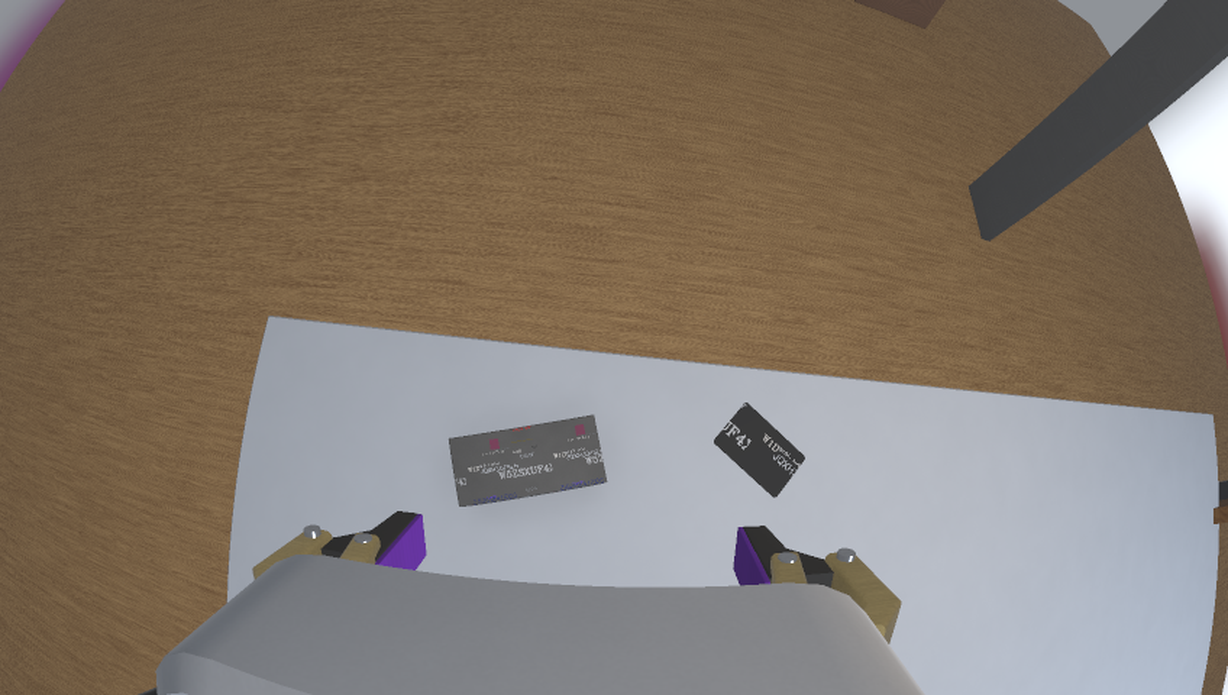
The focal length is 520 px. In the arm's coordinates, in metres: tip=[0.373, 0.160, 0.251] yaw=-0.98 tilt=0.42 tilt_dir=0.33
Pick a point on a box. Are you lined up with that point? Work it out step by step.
Box: at (527, 461)
Going straight down, the gripper lands at: (561, 513)
Gap right in the image: about -0.029 m
Gap up in the image: about 0.043 m
Image right, in the arm's axes = (cos(yaw), sin(yaw)) = (cos(-0.98), sin(-0.98)) = (0.557, -0.830)
Image up, in the arm's axes = (-sin(yaw), cos(yaw)) = (0.830, 0.557)
Move = gap right * image right + gap up * image up = -0.029 * (0.557, -0.830) + 0.043 * (0.830, 0.557) = (0.020, 0.048) m
Goal = tip + move = (0.373, 0.160) + (0.020, 0.048) = (0.393, 0.208) m
Length of the move = sqrt(0.020^2 + 0.048^2) = 0.052 m
Lined up (within 0.02 m)? 0.052 >= 0.02, so no
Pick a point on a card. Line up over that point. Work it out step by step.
Card: at (759, 449)
Going straight down, the gripper lands at: (561, 513)
Gap right in the image: about 0.189 m
Gap up in the image: about 0.063 m
Image right, in the arm's axes = (cos(yaw), sin(yaw)) = (cos(-0.98), sin(-0.98)) = (0.557, -0.830)
Image up, in the arm's axes = (-sin(yaw), cos(yaw)) = (0.830, 0.557)
Move = gap right * image right + gap up * image up = 0.189 * (0.557, -0.830) + 0.063 * (0.830, 0.557) = (0.158, -0.122) m
Goal = tip + move = (0.373, 0.160) + (0.158, -0.122) = (0.531, 0.038) m
Length of the move = sqrt(0.158^2 + (-0.122)^2) = 0.200 m
Already lined up (within 0.02 m)? 0.200 >= 0.02, so no
